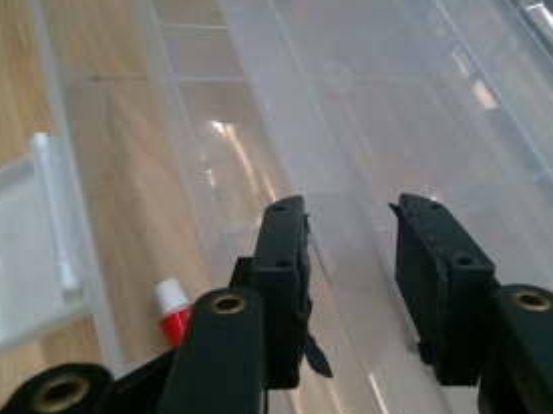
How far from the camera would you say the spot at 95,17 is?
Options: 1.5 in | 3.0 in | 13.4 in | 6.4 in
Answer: 13.4 in
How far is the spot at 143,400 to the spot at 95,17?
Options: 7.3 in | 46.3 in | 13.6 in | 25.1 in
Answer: 13.6 in
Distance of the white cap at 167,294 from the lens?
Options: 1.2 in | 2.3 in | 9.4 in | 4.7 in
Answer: 9.4 in
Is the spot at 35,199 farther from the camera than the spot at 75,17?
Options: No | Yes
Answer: No
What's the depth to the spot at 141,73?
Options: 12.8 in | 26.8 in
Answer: 12.8 in
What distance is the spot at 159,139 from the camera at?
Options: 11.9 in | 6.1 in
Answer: 11.9 in
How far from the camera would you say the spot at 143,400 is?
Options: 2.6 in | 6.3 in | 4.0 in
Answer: 2.6 in
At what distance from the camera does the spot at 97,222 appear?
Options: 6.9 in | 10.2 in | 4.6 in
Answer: 10.2 in
